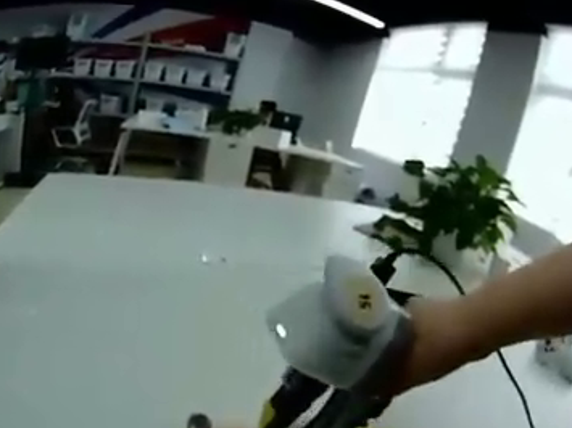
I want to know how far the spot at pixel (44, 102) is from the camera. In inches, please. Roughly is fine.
Roughly 129 in
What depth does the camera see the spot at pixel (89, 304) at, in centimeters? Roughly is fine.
Roughly 41 cm
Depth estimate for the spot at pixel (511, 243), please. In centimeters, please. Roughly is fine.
Roughly 221 cm
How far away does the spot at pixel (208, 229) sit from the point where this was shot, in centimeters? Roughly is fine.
Roughly 79 cm
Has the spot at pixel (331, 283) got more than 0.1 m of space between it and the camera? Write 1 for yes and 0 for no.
1
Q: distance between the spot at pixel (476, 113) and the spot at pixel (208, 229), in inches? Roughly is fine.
Roughly 111 in
